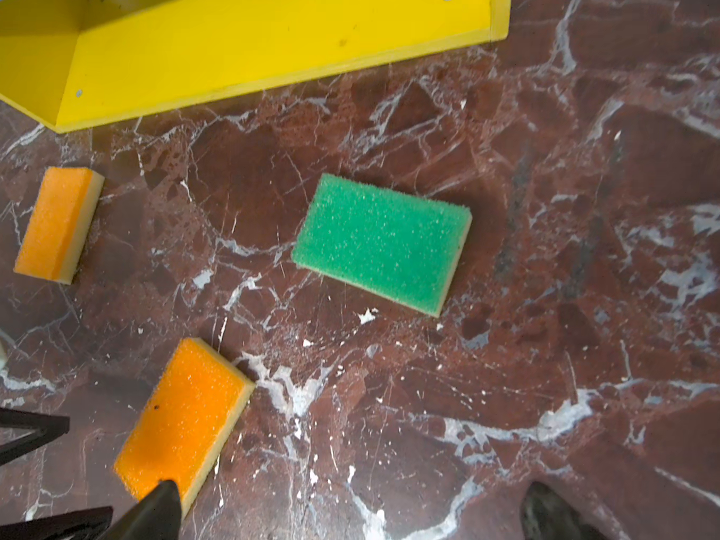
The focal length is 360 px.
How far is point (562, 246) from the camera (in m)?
0.228
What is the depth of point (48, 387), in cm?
36.0
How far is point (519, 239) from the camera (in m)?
0.238
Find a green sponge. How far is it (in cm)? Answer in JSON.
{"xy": [383, 239], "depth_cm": 24.8}
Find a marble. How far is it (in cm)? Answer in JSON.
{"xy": [642, 361], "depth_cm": 20.2}
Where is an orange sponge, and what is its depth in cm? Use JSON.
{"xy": [202, 392], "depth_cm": 27.4}
